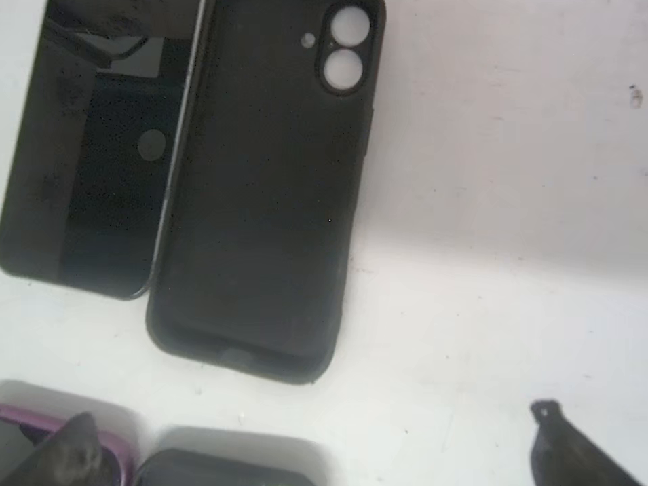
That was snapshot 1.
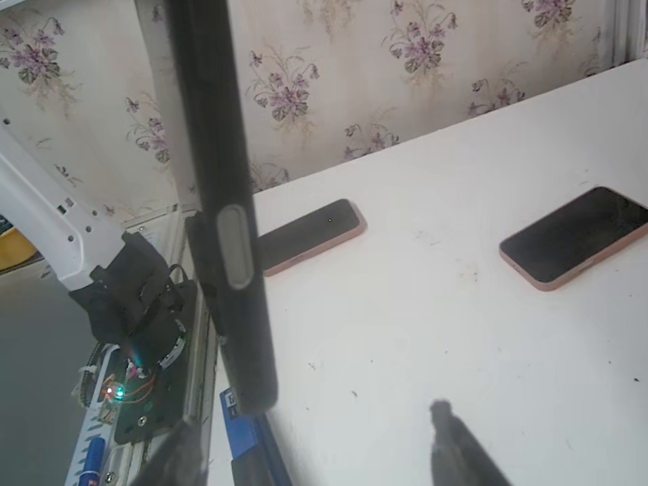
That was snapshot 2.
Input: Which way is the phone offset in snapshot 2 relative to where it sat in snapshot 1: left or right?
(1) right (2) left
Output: (1) right
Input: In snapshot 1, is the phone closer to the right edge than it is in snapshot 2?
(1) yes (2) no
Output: (2) no
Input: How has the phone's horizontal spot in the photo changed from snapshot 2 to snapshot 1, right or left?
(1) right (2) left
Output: (2) left
